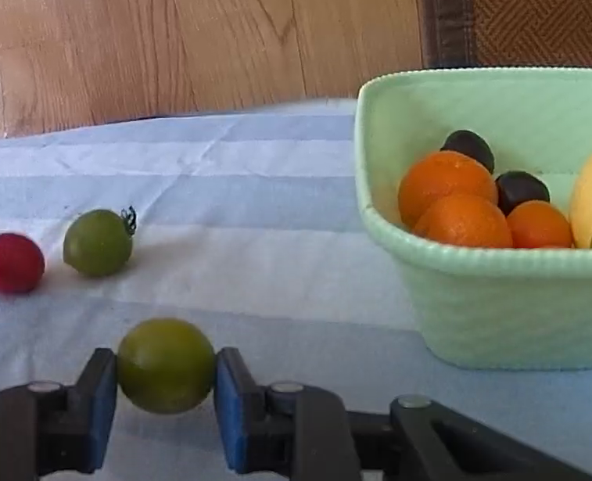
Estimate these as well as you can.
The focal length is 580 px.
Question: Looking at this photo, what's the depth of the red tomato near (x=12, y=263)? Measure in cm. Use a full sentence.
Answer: The red tomato near (x=12, y=263) lies at roughly 22.1 centimetres from the camera.

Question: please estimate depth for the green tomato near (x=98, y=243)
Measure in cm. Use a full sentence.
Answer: The distance between the lens and the green tomato near (x=98, y=243) is 23.2 centimetres.

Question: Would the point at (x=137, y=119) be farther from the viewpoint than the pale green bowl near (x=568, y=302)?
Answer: Yes.

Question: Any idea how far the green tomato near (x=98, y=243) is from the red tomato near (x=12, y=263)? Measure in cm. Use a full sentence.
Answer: The straight-line distance between the green tomato near (x=98, y=243) and the red tomato near (x=12, y=263) is 3.8 centimetres.

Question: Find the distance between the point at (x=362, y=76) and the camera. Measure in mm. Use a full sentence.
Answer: The point at (x=362, y=76) has a depth from the camera of 418 millimetres.

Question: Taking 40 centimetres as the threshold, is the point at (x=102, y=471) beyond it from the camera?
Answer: No.

